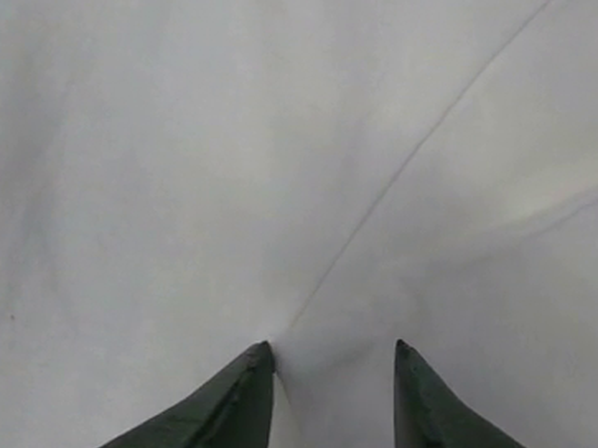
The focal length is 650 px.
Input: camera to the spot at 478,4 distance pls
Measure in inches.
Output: Roughly 6.7 inches from the viewpoint.
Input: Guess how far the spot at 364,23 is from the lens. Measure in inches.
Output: 6.6 inches from the camera.
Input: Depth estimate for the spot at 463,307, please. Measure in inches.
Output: That's 6.6 inches.
